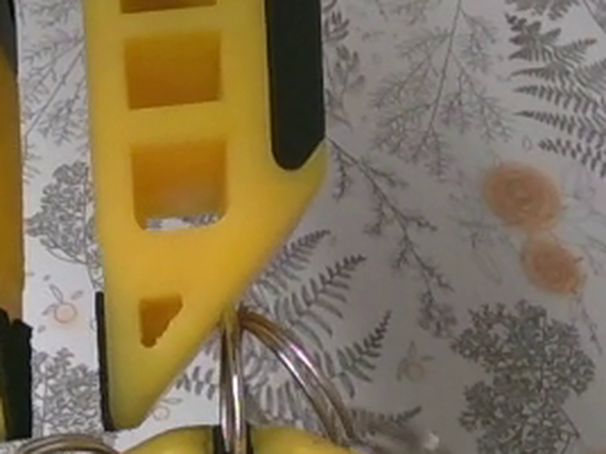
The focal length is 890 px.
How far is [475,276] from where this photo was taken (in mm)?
407

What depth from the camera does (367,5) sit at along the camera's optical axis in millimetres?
506

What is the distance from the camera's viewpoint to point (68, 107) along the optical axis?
1.385 ft

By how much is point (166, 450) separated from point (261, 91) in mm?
38

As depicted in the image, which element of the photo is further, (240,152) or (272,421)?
(272,421)

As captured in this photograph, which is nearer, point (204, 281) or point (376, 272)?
point (204, 281)

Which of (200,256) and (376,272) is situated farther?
(376,272)

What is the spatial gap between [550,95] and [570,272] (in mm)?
115

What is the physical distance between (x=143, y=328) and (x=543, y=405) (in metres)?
0.304

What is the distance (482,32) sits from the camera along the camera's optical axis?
0.510 m

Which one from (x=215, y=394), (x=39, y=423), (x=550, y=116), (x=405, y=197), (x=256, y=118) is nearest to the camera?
(x=256, y=118)

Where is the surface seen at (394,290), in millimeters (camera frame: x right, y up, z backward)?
(39, -27, -394)

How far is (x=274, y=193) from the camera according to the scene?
0.098 m

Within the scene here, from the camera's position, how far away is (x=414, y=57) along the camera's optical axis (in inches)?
19.19

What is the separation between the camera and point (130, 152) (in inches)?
3.70

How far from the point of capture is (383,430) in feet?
1.166

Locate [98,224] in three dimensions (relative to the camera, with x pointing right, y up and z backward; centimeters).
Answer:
(-2.2, 0.0, -9.5)

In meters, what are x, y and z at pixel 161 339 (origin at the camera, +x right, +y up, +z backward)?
(-0.016, -0.012, -0.098)

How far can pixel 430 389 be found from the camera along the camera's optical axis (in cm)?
36.9

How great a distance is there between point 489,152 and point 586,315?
0.095 meters

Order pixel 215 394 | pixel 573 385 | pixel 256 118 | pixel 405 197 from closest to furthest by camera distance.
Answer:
pixel 256 118, pixel 215 394, pixel 573 385, pixel 405 197

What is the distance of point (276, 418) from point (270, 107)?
0.268 meters

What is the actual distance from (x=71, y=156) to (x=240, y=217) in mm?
325
